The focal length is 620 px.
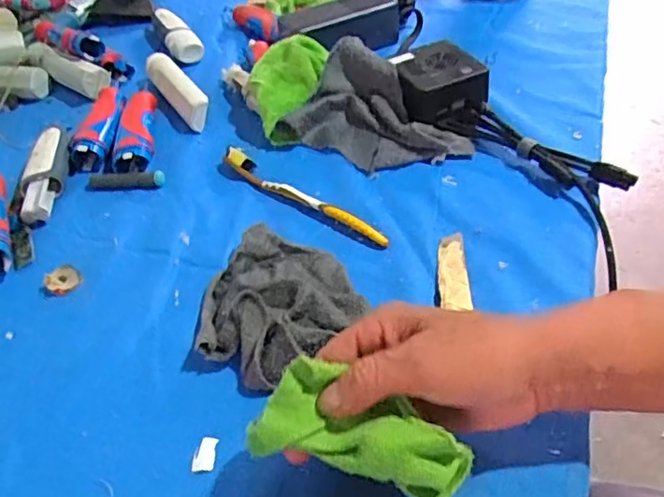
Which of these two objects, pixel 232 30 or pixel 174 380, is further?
pixel 232 30

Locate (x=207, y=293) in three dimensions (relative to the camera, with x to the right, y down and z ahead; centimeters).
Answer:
(-8.9, 3.3, 44.3)

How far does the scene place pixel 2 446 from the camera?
14.90 inches

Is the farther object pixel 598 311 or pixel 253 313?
pixel 253 313

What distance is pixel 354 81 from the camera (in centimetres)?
59.1

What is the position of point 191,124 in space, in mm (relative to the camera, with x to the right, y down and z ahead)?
(-137, -121, 604)

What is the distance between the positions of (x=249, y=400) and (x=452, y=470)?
13.8 cm

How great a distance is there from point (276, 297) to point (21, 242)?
9.30 inches

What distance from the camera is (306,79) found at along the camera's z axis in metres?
0.584

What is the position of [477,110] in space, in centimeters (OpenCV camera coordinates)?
(13.1, -12.4, 55.7)

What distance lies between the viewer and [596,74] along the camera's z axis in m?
0.615

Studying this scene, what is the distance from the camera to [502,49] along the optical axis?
0.662 metres

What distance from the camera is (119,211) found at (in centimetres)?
52.9

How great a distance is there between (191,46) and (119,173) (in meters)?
0.223

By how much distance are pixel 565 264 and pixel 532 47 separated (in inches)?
12.90

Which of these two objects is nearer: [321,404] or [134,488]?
[321,404]

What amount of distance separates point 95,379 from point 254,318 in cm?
11.4

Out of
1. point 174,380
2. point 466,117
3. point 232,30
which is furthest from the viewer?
point 232,30

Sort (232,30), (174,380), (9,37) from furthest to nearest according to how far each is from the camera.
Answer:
(232,30)
(9,37)
(174,380)

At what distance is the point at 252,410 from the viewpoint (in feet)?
1.228

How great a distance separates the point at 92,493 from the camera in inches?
13.84

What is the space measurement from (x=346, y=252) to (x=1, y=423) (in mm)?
256

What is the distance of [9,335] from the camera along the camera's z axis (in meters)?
0.444
